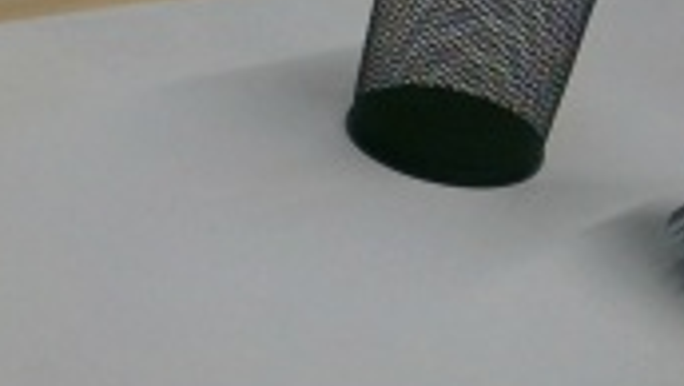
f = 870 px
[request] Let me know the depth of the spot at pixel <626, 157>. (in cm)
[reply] 41.0 cm
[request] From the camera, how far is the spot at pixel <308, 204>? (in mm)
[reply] 325 mm
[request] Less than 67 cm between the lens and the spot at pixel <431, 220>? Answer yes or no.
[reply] yes
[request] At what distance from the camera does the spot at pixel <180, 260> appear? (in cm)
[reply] 28.1 cm
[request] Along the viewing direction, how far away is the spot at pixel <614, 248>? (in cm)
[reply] 33.9 cm
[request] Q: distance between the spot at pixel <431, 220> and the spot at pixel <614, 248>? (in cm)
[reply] 6.8 cm
